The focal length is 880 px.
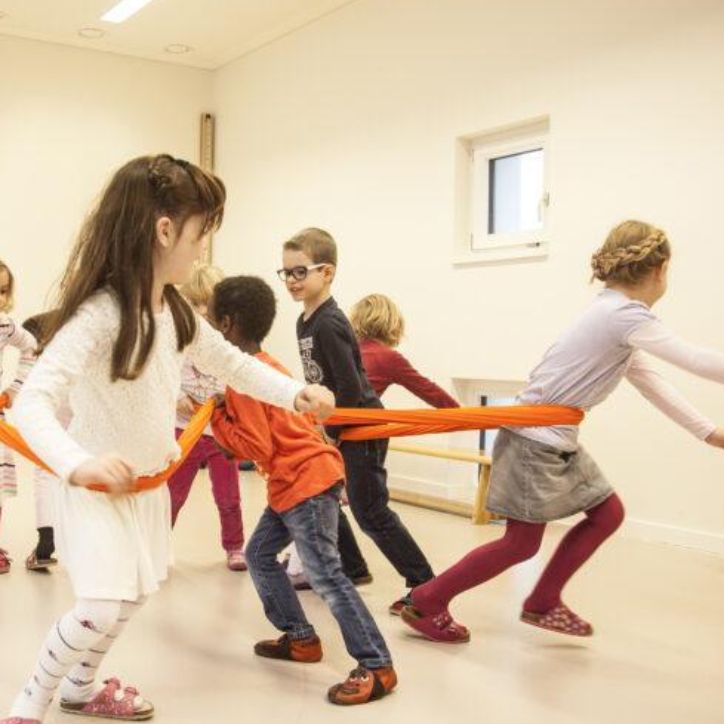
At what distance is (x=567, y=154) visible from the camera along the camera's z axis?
513cm

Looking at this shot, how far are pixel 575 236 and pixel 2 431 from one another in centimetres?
359

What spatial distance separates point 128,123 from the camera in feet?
28.4

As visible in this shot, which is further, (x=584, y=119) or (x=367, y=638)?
(x=584, y=119)

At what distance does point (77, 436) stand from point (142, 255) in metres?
0.44

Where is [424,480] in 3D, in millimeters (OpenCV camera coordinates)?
(436, 828, 6135)

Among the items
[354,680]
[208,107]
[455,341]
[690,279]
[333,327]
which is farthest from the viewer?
[208,107]

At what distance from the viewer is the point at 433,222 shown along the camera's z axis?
20.2 feet

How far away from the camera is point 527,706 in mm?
2354

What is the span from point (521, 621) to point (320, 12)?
568 cm

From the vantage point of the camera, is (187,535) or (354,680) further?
(187,535)

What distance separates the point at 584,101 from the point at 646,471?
2.12 metres

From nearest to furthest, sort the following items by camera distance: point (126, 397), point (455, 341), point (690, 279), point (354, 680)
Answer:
1. point (126, 397)
2. point (354, 680)
3. point (690, 279)
4. point (455, 341)

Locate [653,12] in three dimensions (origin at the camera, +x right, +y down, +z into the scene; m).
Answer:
(1.54, -1.85, 4.67)

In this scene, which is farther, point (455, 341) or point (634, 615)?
point (455, 341)

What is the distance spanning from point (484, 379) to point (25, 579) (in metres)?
3.09

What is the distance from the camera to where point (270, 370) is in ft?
7.42

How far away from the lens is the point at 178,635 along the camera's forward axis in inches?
116

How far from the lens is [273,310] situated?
8.87ft

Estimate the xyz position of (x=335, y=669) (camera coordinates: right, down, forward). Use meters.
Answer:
(-0.08, 0.93, 2.63)

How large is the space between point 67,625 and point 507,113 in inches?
175

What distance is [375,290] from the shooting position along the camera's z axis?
6.63 metres

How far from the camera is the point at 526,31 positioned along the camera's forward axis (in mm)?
5418
